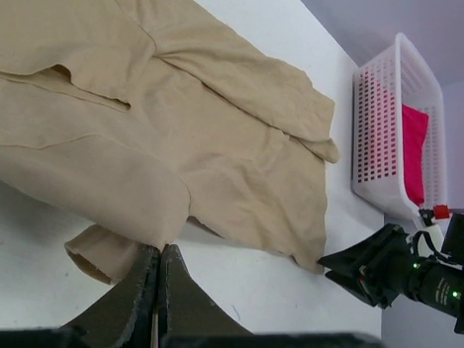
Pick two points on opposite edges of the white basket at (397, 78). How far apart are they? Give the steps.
Real span ≈ 35.0 cm
Opposite edges: (399, 34), (399, 217)
Apparent span = 217 − 34 = 183 px
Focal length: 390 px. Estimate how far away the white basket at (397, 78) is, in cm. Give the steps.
Distance = focal length × real span ÷ apparent span = 390 × 35.0 ÷ 183 = 74.6 cm
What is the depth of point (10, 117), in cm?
31.3
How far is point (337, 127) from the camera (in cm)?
73.2
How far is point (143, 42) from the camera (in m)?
0.423
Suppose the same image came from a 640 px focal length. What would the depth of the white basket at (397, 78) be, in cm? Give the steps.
Distance = focal length × real span ÷ apparent span = 640 × 35.0 ÷ 183 = 122.4 cm
